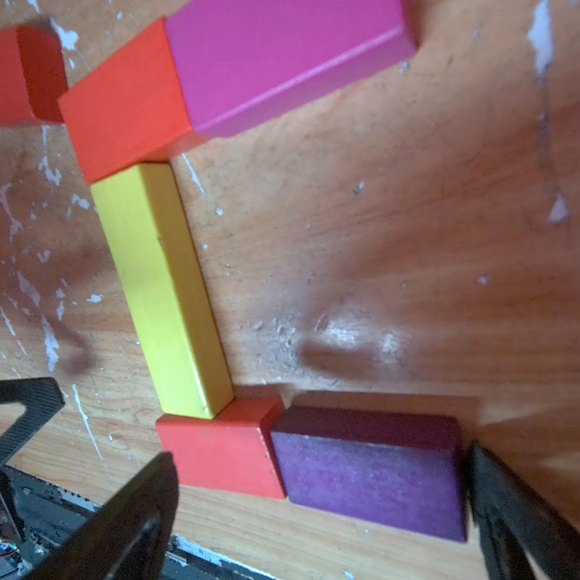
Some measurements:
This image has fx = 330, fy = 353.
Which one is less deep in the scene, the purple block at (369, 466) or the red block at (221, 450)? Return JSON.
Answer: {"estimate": "purple block"}
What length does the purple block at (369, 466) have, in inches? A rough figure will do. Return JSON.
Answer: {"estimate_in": 2}
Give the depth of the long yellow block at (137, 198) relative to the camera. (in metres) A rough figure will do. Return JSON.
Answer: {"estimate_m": 0.11}
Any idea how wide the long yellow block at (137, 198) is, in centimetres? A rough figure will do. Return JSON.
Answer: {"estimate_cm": 3}
